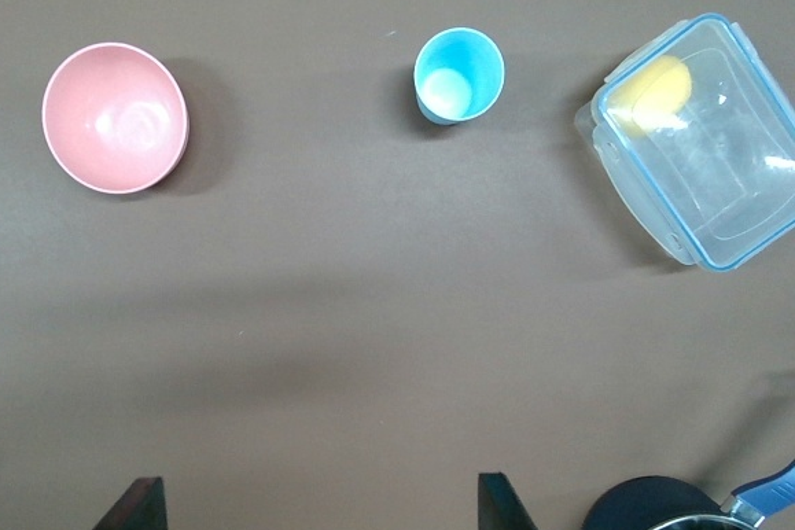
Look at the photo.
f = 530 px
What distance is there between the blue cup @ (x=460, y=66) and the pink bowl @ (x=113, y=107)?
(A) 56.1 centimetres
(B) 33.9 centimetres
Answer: B
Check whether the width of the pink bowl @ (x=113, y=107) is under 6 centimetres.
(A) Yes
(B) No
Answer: B
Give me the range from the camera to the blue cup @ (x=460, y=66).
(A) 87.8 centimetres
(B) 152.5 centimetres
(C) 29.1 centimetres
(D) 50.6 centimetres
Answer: D
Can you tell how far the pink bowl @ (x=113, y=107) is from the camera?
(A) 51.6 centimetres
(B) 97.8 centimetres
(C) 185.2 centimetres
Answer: A
